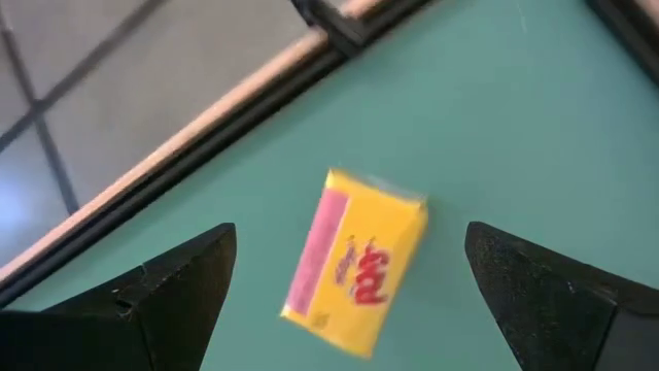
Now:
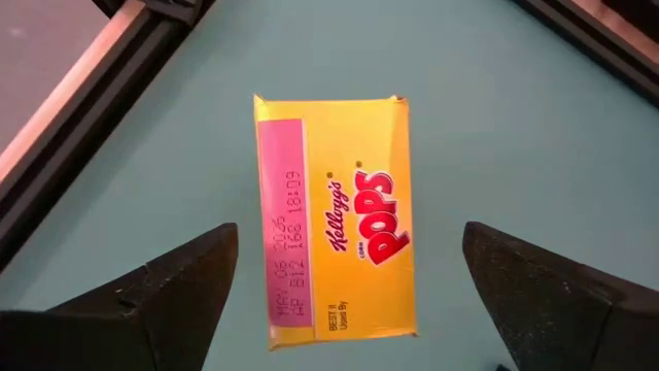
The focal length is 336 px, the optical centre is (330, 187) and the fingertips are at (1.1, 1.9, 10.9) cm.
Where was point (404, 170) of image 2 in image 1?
[402, 255]
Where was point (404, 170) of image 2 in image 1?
[402, 255]
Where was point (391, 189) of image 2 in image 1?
[387, 264]
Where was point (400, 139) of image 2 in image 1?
[407, 235]
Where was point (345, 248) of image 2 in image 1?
[342, 284]
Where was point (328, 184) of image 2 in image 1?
[349, 242]
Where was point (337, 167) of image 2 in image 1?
[358, 234]
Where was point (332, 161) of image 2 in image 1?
[357, 229]
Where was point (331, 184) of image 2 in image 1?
[350, 243]
